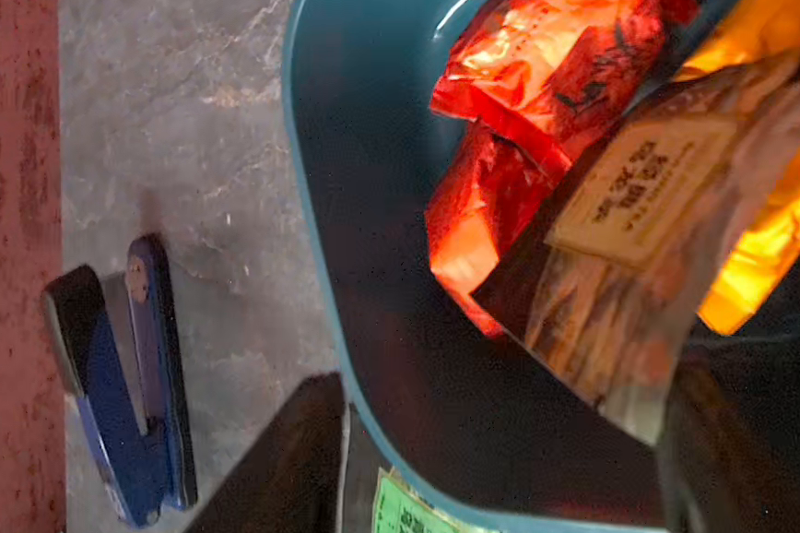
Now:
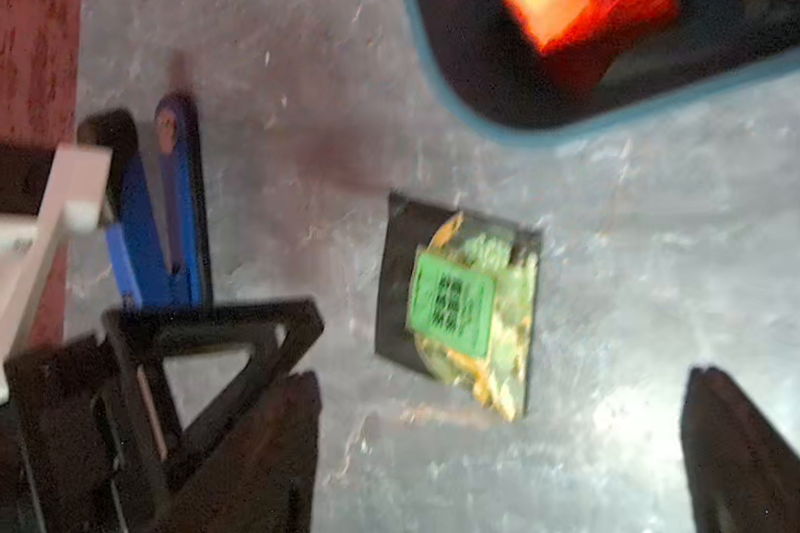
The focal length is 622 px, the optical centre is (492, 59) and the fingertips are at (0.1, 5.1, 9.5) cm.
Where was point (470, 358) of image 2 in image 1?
out of view
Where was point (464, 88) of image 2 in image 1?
[381, 411]
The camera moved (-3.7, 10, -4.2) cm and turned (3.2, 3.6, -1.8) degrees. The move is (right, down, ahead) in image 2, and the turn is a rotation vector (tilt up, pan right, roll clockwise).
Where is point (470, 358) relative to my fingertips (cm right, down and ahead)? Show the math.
Match in image 1: out of view, so can't triangulate
Estimated depth ≈ 28.8 cm
Right of the camera ≈ -1.0 cm
Down from the camera ≈ 12.9 cm
From the fingertips = (right, down, depth) − fingertips = (-1.0, 12.9, 28.8) − (0.1, 5.1, 9.5) = (-1.1, 7.8, 19.3) cm
Would closing now pinch that exact spot? no
